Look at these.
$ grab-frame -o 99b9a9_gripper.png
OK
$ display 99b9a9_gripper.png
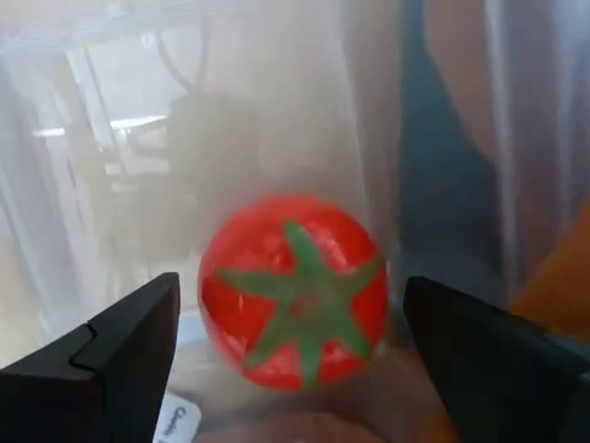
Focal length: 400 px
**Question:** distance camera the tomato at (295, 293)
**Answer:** 10.1 cm.

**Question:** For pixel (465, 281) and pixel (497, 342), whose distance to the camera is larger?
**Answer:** Pixel (465, 281).

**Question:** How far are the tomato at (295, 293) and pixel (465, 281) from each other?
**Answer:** 9.2 cm.

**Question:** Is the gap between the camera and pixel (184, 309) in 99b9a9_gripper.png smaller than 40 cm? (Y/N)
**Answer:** Y.

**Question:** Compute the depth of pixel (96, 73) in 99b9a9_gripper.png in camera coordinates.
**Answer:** 12.7 cm.

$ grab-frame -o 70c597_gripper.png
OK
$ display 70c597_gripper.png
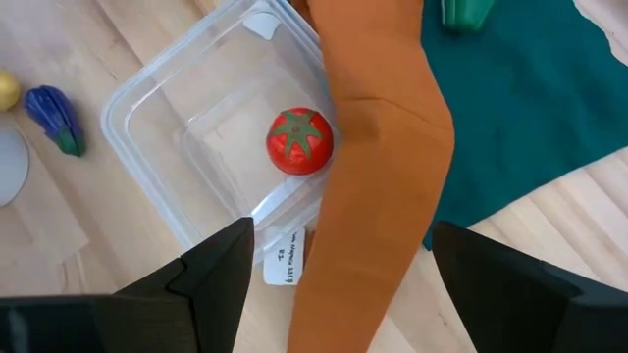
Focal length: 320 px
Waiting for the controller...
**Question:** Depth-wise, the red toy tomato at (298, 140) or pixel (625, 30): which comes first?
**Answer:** The red toy tomato at (298, 140).

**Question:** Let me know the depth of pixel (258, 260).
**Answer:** 28.3 cm.

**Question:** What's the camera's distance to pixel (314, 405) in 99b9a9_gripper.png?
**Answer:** 16.2 cm.

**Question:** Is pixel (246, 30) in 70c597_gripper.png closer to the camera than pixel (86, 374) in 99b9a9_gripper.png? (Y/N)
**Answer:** N.

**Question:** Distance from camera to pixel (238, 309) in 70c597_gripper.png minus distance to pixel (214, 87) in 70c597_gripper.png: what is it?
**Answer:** -22.1 cm.

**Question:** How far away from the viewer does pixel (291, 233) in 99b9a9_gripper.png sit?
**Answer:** 10.3 cm.

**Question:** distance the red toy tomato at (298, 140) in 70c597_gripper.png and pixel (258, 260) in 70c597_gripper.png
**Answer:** 11.5 cm.

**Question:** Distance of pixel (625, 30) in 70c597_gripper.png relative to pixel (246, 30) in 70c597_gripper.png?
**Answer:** 34.4 cm.

